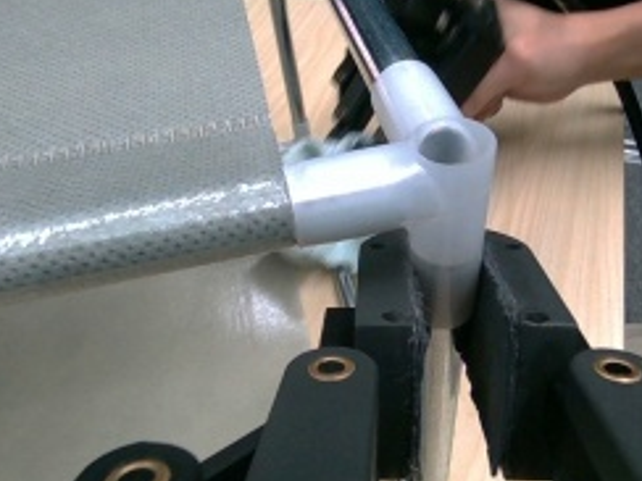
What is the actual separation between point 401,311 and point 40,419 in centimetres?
25.9

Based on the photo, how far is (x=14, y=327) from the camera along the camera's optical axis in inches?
12.63

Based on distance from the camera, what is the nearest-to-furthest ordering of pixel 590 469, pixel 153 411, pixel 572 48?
pixel 590 469 → pixel 153 411 → pixel 572 48

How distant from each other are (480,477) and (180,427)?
0.14 m

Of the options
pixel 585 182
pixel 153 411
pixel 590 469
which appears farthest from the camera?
pixel 585 182

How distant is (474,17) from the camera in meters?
0.27

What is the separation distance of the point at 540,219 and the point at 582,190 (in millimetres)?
41

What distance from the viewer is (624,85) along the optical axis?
16.01 inches

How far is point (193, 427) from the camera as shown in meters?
0.27

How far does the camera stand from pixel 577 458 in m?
0.07

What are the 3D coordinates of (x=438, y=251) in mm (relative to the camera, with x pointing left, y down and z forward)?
(-18, 2, 86)

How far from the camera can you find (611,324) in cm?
28.1

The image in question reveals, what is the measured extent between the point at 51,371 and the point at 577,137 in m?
0.35

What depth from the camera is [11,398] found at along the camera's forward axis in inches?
11.46

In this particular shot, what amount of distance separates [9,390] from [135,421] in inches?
2.69

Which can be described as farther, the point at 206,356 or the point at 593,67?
the point at 593,67

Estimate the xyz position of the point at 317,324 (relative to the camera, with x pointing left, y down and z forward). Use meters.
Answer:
(0.001, 0.044, 0.301)

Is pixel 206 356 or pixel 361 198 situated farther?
pixel 206 356

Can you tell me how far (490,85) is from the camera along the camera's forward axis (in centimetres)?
31.1

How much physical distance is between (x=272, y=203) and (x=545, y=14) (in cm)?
30.4

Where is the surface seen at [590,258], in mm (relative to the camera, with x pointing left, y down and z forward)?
(-155, 11, 312)

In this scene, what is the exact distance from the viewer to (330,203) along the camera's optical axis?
0.08m

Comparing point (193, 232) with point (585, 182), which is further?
point (585, 182)
